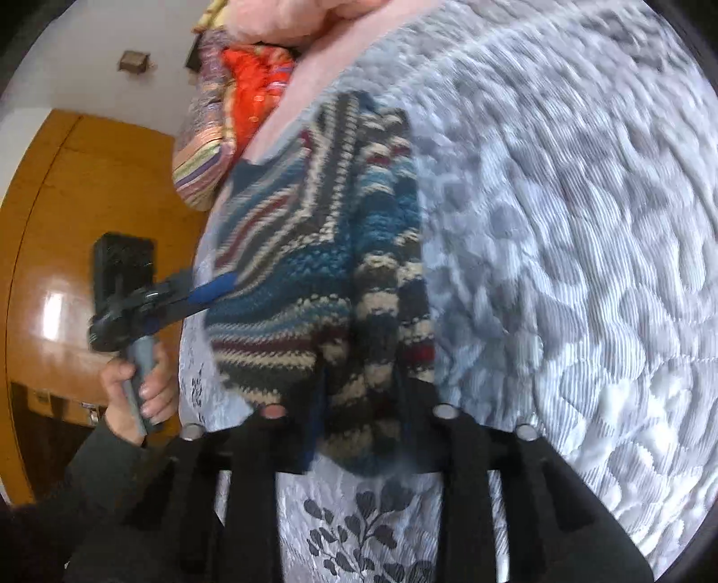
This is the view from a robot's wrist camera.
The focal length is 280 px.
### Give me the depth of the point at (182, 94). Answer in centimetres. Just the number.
132.4

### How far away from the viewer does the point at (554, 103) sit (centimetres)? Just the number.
9.9

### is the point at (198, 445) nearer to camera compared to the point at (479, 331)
yes

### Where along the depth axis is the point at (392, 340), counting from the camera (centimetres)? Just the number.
13.1

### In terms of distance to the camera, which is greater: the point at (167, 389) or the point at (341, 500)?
point at (167, 389)

